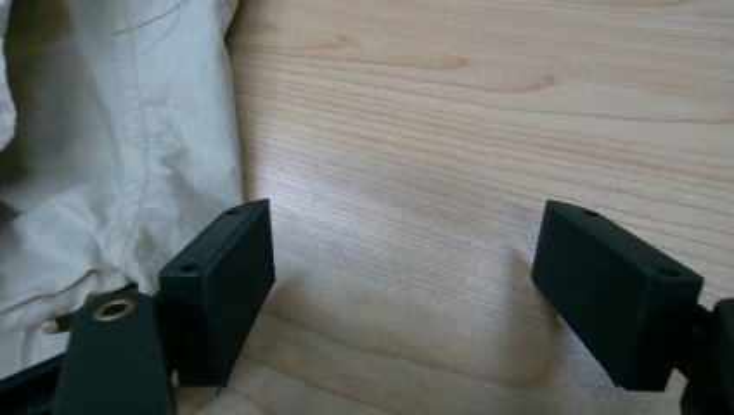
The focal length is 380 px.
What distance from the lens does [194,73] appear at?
0.361 feet

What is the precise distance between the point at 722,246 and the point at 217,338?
129 millimetres

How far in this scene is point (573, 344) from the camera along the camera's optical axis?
0.304 feet

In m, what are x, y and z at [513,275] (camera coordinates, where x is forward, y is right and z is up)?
(0.102, 0.040, -0.018)

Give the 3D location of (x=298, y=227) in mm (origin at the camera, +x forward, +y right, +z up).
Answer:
(113, -20, -6)

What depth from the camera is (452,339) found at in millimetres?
95

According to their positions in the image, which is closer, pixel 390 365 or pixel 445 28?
pixel 390 365

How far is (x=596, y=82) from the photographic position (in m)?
0.133

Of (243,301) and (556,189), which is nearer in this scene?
(243,301)

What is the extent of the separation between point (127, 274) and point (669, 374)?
0.104 meters

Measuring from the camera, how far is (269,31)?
0.156 m

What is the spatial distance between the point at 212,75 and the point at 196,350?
0.264 ft

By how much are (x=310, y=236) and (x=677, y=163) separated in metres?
0.115

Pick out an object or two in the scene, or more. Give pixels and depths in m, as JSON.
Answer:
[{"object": "cloth", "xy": [106, 156], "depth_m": 0.109}]

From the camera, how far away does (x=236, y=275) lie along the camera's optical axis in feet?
0.229

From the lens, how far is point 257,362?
0.312 ft

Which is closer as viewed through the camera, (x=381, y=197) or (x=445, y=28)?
(x=381, y=197)

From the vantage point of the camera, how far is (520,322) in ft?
0.315
